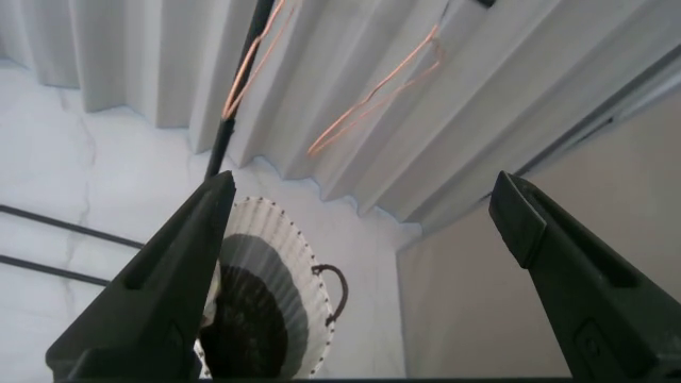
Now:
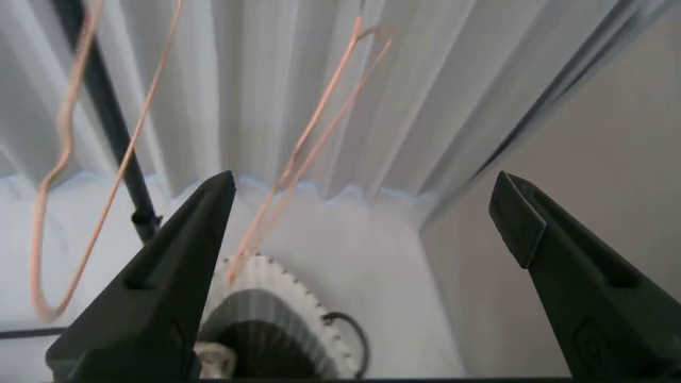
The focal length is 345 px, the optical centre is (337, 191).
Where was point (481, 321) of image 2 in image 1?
[432, 336]
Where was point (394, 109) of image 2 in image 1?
[408, 136]
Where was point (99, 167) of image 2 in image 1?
[142, 106]
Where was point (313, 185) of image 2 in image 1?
[318, 183]
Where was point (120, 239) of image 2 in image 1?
[142, 172]
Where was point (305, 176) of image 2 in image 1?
[315, 172]
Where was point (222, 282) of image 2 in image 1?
[239, 216]
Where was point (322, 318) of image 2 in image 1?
[312, 268]
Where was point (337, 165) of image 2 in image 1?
[346, 170]
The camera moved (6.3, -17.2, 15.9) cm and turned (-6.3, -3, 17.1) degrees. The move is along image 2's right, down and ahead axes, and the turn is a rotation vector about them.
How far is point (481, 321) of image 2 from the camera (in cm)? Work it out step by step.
Match in image 1: (432, 336)
Lens distortion: small
With the camera's turn undone = (432, 336) rotated by (6.3, 3, -17.1) degrees = (480, 260)
Disparity in y = 260 - 321 = -61 px
Pixels from centre = 260 - 191 = 69 px
Depth = (focal length * move down - pixels from centre * move ahead) / disparity = (345 * (-17.2) - 69 * 15.9) / (-61) = (-5934 - 1097.1) / (-61) = -7031.1 / (-61) = 115.3 cm
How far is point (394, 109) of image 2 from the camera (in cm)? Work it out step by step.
Match in image 1: (408, 136)
Lens distortion: small
With the camera's turn undone = (408, 136) rotated by (6.3, 3, -17.1) degrees = (403, 74)
Disparity in y = 74 - 109 = -35 px
Pixels from centre = 74 - 191 = -117 px
Depth = (focal length * move down - pixels from centre * move ahead) / disparity = (345 * (-17.2) - (-117) * 15.9) / (-35) = (-5934 - (-1860.3)) / (-35) = -4073.7 / (-35) = 116.4 cm
